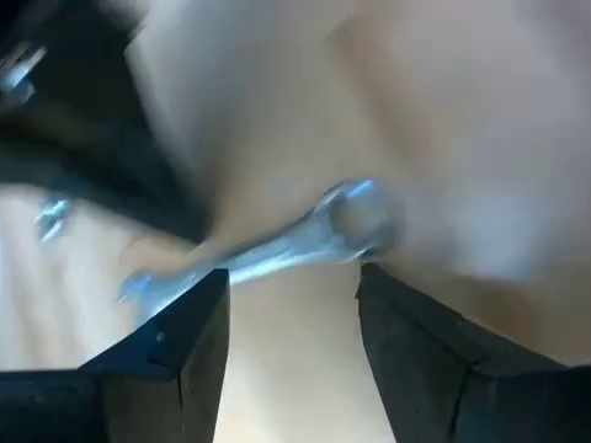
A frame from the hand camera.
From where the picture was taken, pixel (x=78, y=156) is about 11.2 cm away.
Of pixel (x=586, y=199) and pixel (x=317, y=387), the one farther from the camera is pixel (x=317, y=387).
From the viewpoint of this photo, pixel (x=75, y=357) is 20.3 cm away.
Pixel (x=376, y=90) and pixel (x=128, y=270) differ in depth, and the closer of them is pixel (x=376, y=90).
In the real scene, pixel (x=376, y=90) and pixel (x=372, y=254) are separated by 4.4 cm, point to point.
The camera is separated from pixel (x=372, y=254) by 11.1 cm.
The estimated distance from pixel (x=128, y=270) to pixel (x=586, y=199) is 16.2 cm.
